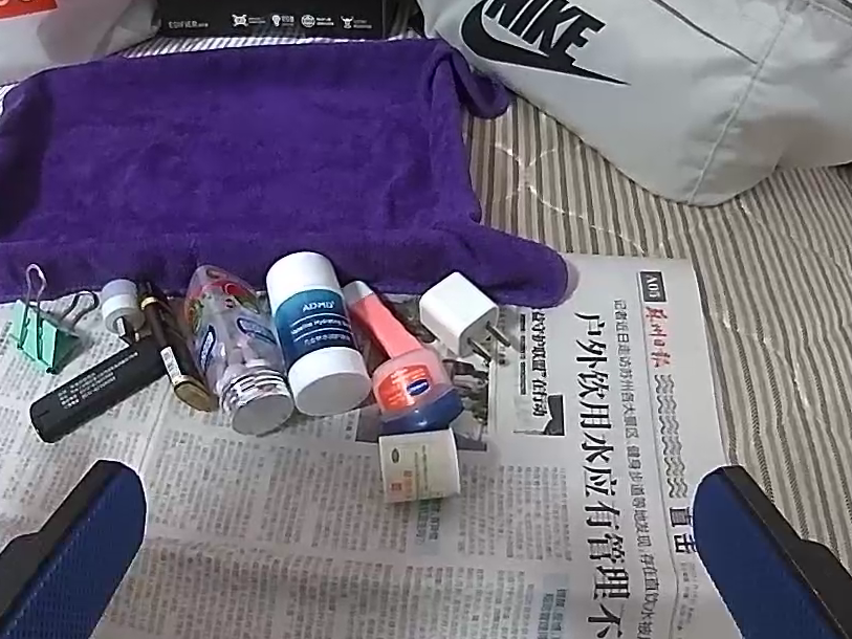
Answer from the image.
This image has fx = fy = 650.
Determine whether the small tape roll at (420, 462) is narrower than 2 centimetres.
No.
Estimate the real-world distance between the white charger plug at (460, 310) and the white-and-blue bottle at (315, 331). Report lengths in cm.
Just about 7.0 centimetres.
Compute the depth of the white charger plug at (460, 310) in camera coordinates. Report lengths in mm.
306 millimetres.
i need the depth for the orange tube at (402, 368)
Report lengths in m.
Close to 0.281 metres.
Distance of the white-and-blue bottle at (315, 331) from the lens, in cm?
I'd say 28.5 centimetres.
